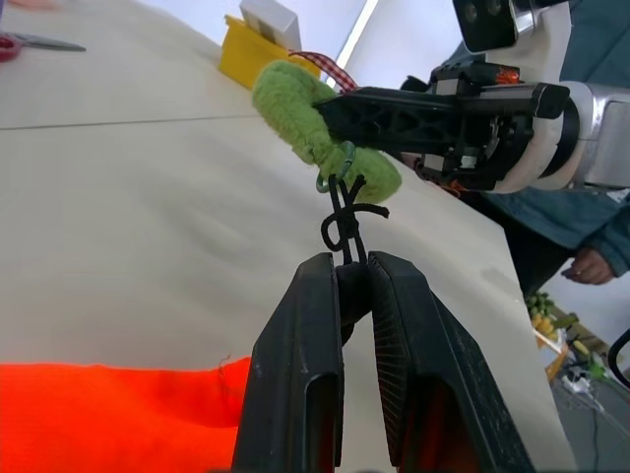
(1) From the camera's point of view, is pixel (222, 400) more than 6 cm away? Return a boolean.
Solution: True
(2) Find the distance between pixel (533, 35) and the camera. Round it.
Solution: 19 cm.
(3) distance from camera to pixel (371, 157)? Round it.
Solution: 17 cm.
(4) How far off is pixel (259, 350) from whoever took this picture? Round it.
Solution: 7 cm.
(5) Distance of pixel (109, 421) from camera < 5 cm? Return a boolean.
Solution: False
